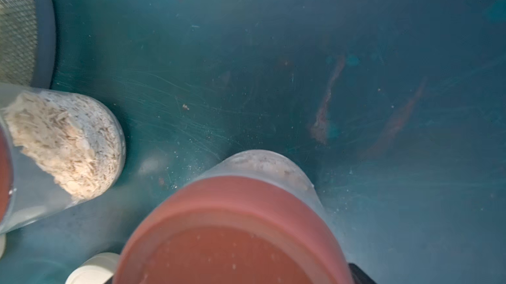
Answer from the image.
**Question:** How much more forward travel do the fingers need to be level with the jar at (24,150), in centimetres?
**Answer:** roughly 3.7 centimetres

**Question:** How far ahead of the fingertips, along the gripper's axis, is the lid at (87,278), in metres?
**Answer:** roughly 0.063 metres

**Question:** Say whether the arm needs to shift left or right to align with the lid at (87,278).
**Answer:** left

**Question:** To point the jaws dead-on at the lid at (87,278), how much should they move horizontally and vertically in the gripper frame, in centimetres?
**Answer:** left: 12.9 centimetres, down: 8.9 centimetres

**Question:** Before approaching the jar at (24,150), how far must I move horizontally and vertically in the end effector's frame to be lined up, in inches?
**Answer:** left: 4.2 inches, up: 1.6 inches

